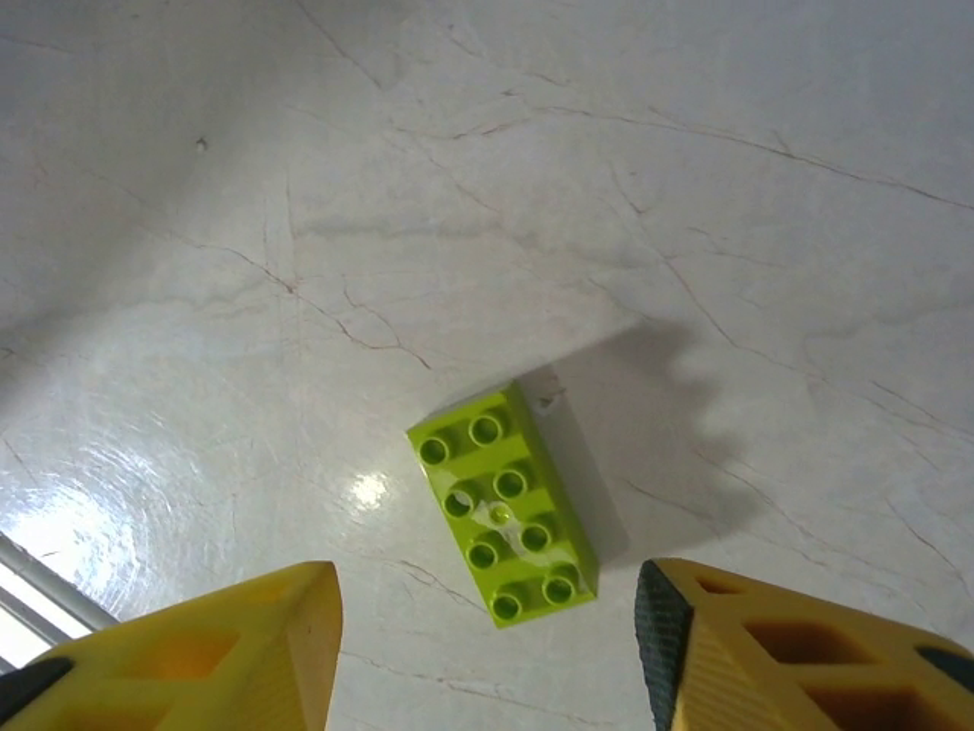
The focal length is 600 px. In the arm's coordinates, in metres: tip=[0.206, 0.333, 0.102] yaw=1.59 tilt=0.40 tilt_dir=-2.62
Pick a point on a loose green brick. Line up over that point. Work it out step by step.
Loose green brick: pixel (502, 510)
Where the gripper would land: (540, 470)
Error right in the image ≈ -0.010 m
Error up in the image ≈ -0.012 m
Image right, in the arm's axes = (cos(yaw), sin(yaw)) = (cos(1.59), sin(1.59)) = (-0.019, 1.000)
Image up, in the arm's axes = (-sin(yaw), cos(yaw)) = (-1.000, -0.019)
Move = error right * image right + error up * image up = -0.010 * (-0.019, 1.000) + (-0.012) * (-1.000, -0.019) = (0.012, -0.010) m
Goal = tip + move = (0.206, 0.333) + (0.012, -0.010) = (0.218, 0.323) m
Length of the move = sqrt(0.012^2 + (-0.010)^2) = 0.016 m
Already lined up (within 0.02 m)? 0.016 < 0.02, so yes
